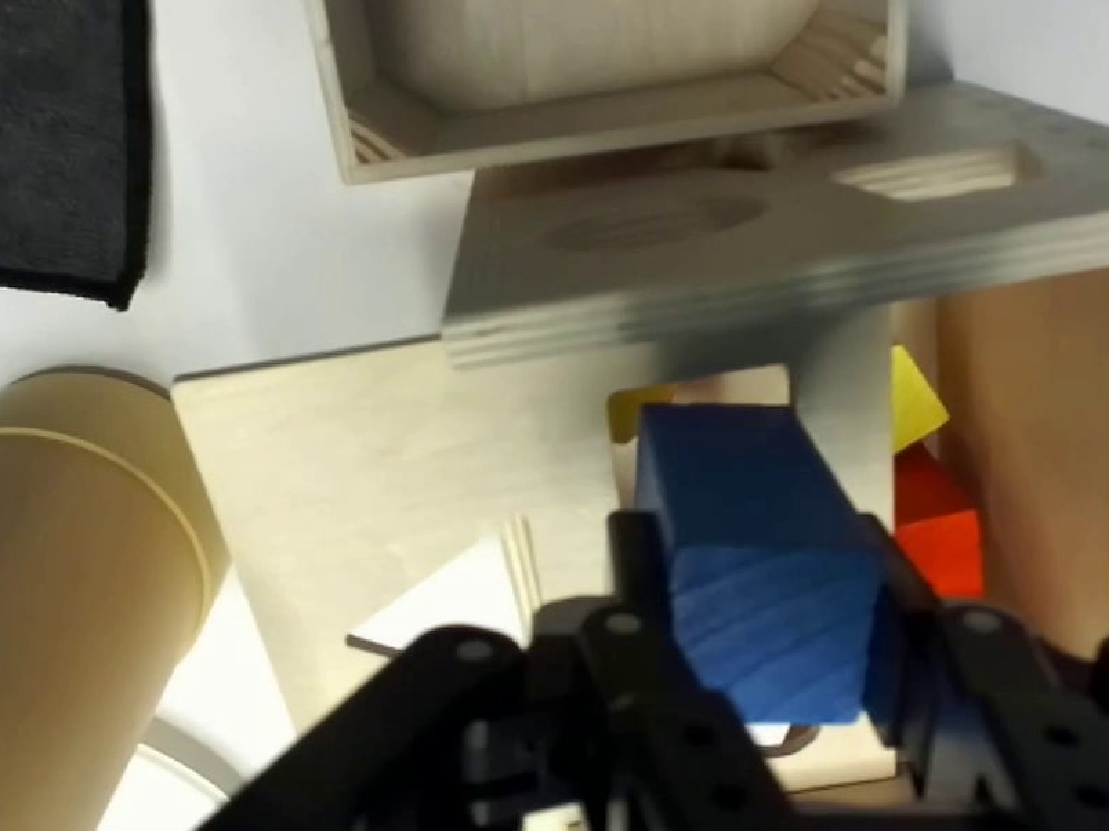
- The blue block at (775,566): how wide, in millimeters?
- 30 mm.
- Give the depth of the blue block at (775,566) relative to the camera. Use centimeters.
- 14.1 cm.
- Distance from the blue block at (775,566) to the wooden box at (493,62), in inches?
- 7.8 in.
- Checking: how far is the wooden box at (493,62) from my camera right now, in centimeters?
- 28.4 cm.
